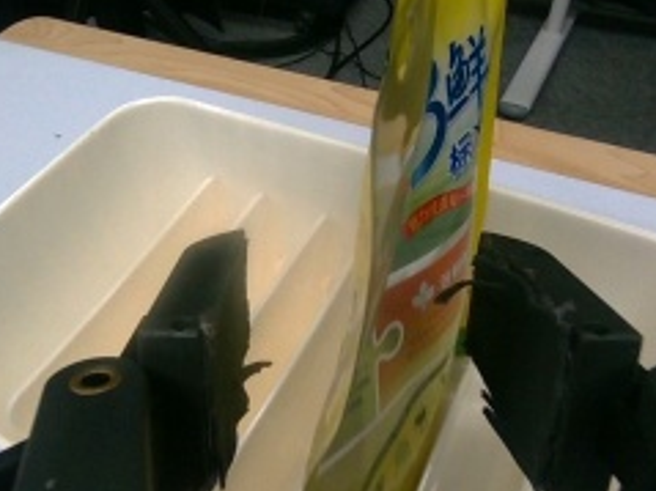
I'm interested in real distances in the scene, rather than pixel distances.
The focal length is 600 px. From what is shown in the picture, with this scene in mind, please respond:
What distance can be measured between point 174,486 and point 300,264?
0.160 metres

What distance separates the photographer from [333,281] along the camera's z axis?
0.785ft

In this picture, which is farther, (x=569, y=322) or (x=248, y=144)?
(x=248, y=144)

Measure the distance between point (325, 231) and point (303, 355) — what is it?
0.056 meters

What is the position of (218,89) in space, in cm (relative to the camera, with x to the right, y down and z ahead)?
(-8.1, -11.5, 43.8)

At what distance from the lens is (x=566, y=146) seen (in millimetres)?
393

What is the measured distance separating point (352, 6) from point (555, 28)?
1.968 feet

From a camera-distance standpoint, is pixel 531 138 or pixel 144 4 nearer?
pixel 531 138

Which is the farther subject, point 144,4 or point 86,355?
point 144,4

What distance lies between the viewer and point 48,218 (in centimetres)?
22.6

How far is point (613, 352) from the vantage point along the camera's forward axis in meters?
0.073

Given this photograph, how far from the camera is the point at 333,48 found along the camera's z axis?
68.19 inches

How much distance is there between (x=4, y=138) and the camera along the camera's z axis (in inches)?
15.42

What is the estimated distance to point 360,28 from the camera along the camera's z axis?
177.5 centimetres

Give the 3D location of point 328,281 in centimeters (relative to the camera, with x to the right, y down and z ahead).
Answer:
(0.0, 1.4, 24.2)

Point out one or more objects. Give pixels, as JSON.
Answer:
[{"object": "pouch", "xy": [421, 242]}]

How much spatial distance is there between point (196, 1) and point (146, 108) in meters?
1.572

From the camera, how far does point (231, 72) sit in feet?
1.484
